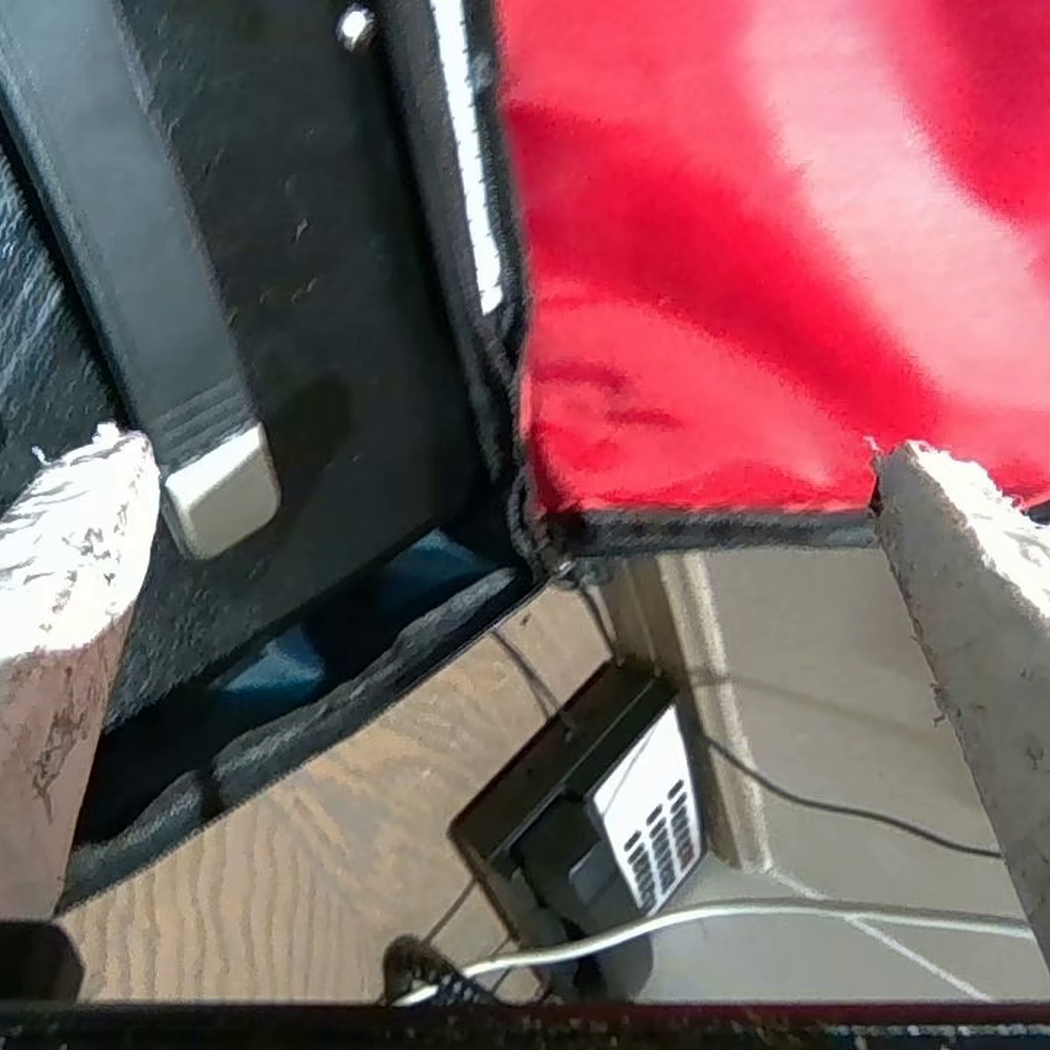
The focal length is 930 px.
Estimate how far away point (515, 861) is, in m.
0.54
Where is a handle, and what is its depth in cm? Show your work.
Location: (134, 276)
Edges: (80, 280), (199, 232)
Apparent size = sqrt((199 - 80)^2 + (280 - 232)^2) = 128 px
Physical size ≈ 2.6 cm
Depth = focal length * physical size / apparent size = 930 * 2.6 / 128 = 18.9 cm
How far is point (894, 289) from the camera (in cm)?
22.9
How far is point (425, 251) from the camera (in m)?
0.25
